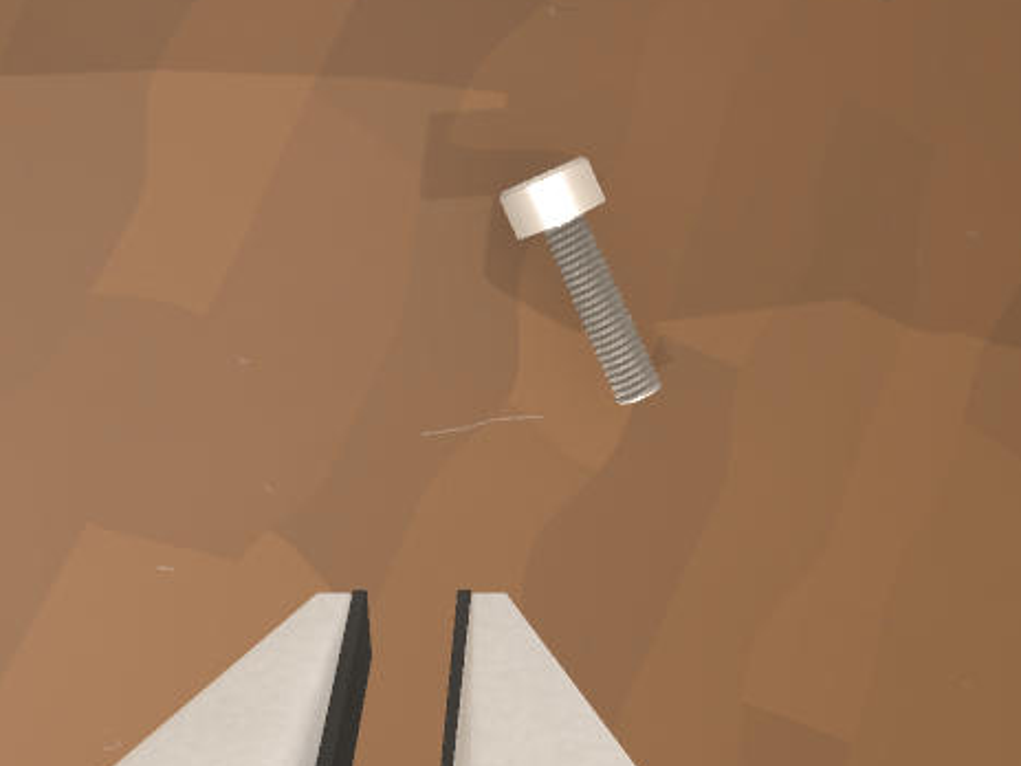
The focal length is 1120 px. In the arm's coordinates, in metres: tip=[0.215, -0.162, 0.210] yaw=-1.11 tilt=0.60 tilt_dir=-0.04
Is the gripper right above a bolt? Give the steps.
Bolt: at (584, 269)
Spot straight below the gripper: (253, 439)
Error right in the picture ≈ 0.072 m
Error up in the picture ≈ 0.039 m
Picture right, in the arm's axes = (cos(yaw), sin(yaw)) = (cos(-1.11), sin(-1.11)) = (0.445, -0.896)
Picture up, in the arm's axes = (-sin(yaw), cos(yaw)) = (0.896, 0.445)
Move = error right * picture right + error up * picture up = 0.072 * (0.445, -0.896) + 0.039 * (0.896, 0.445) = (0.067, -0.047) m
New position = tip + move = (0.215, -0.162) + (0.067, -0.047) = (0.282, -0.209) m
Distance to move = sqrt(0.067^2 + (-0.047)^2) = 0.082 m
Lined up (within 0.02 m)? 0.082 >= 0.02, so no
